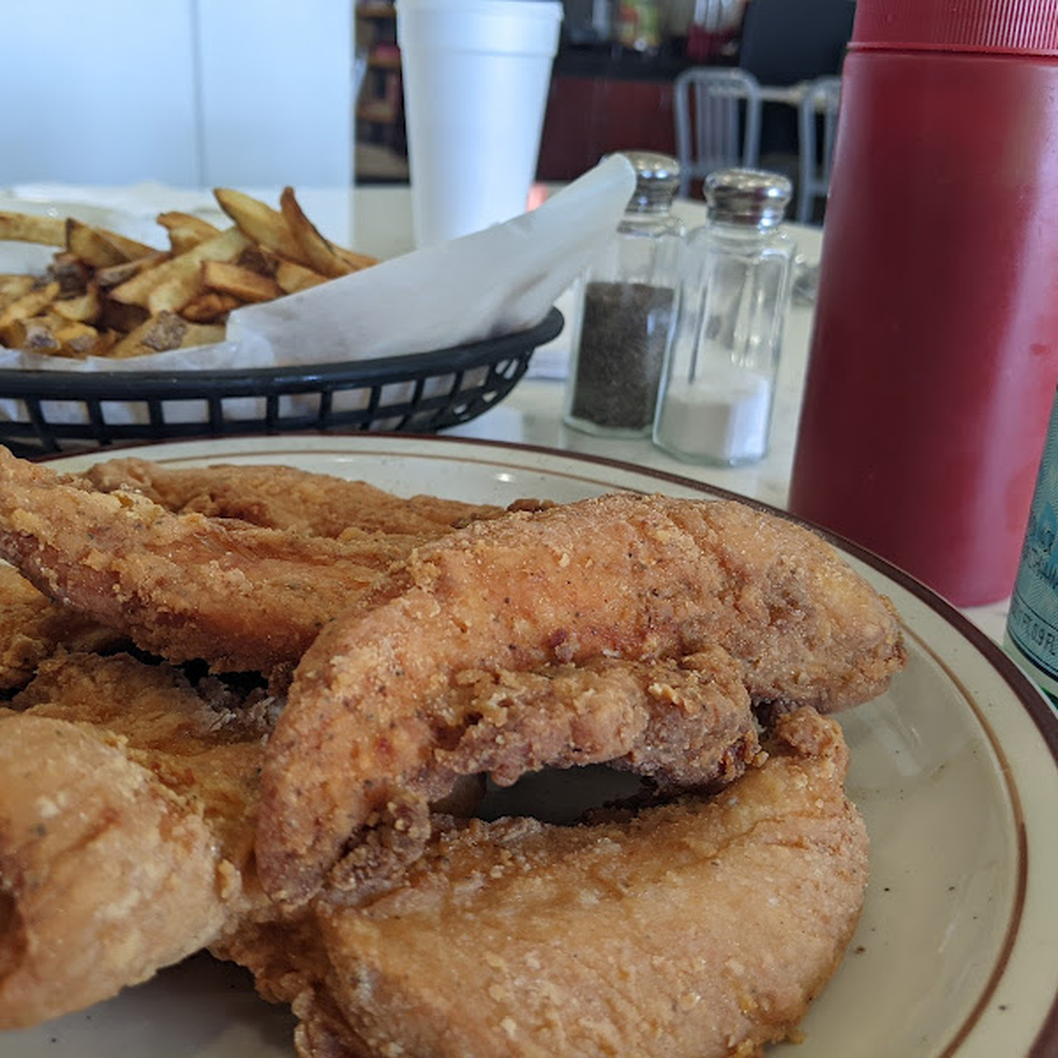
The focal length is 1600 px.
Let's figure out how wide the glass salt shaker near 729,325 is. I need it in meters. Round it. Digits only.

0.03

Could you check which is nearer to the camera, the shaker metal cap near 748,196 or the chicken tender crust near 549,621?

chicken tender crust

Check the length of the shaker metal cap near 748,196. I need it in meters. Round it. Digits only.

0.03

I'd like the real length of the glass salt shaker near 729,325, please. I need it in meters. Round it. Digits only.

0.10

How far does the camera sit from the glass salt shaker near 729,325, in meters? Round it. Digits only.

0.54

